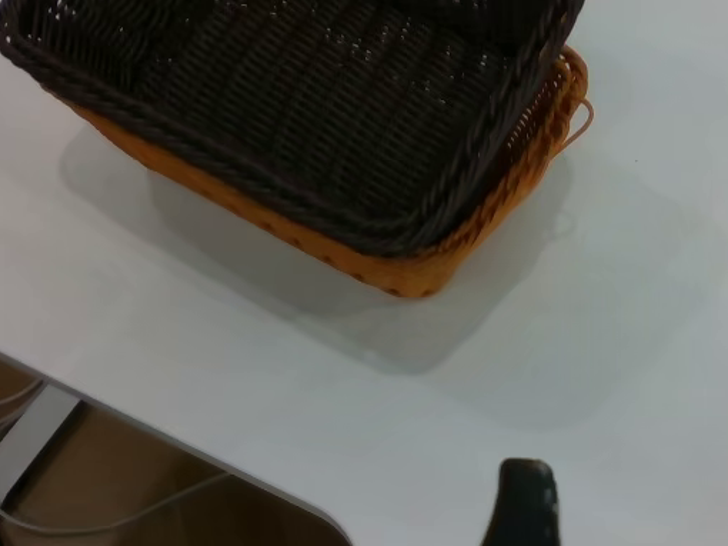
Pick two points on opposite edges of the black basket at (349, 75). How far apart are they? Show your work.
Real span: about 25.9 cm
Edges: (57, 94), (533, 94)
Span in the image = 533 - 57 = 476 px
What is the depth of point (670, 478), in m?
0.492
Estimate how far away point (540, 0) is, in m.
0.479
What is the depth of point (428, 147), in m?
0.529
